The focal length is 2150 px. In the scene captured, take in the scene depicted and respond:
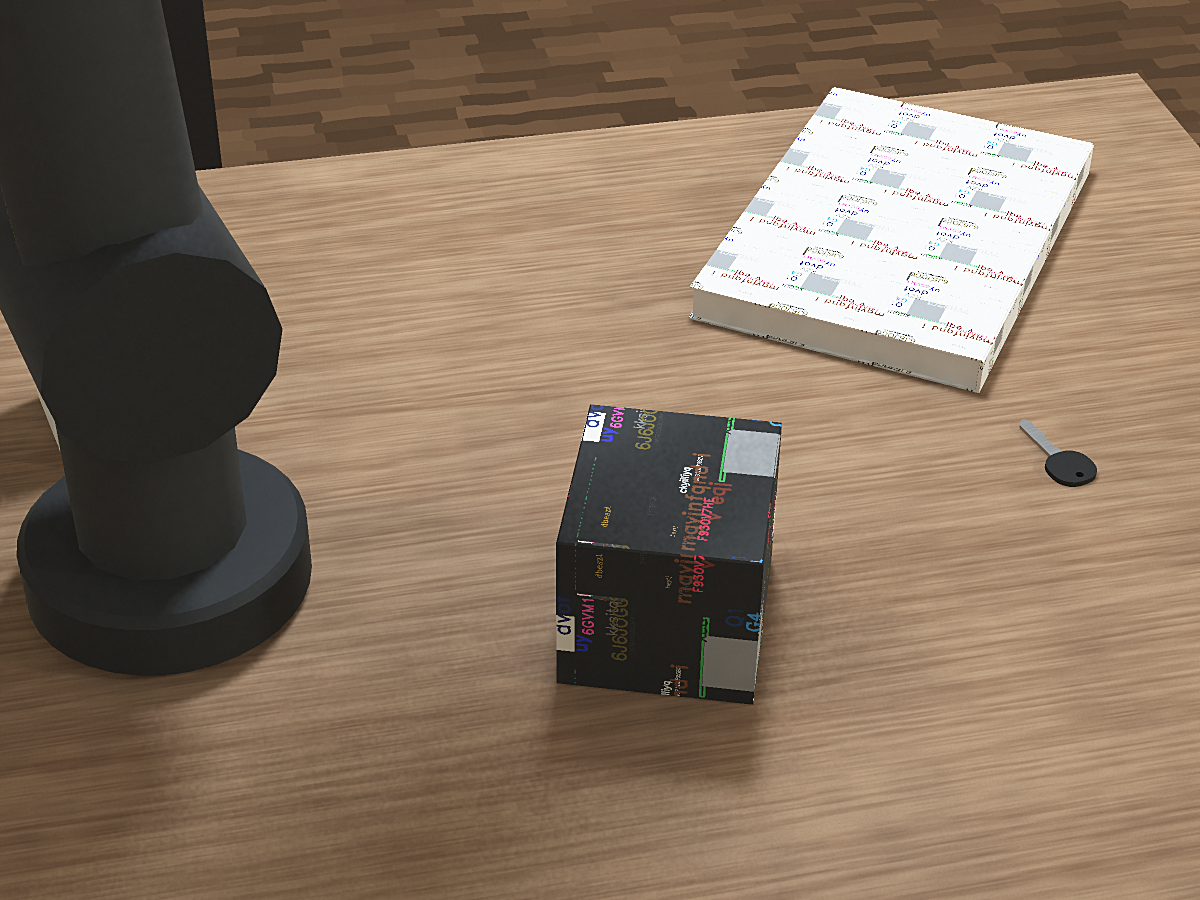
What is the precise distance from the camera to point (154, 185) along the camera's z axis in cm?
81.7

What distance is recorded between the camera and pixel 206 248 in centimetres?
83.1

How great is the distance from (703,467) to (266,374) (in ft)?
0.622

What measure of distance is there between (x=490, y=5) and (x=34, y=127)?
252.0cm

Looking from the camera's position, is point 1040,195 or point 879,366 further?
point 1040,195

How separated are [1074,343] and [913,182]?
146 millimetres

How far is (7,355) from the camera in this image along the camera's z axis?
3.657ft

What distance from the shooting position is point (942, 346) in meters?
1.093

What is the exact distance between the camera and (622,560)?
2.890ft

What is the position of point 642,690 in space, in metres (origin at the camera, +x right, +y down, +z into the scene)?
(0.018, 0.104, 0.926)

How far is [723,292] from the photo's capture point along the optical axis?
44.43 inches

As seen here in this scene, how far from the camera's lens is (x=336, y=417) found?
42.37 inches

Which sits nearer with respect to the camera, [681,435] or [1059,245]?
[681,435]

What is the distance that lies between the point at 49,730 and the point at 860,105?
2.064 ft

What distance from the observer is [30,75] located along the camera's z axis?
77.1 cm

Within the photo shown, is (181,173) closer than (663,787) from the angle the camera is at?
Yes

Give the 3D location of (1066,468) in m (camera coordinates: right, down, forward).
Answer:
(0.227, 0.009, 1.045)
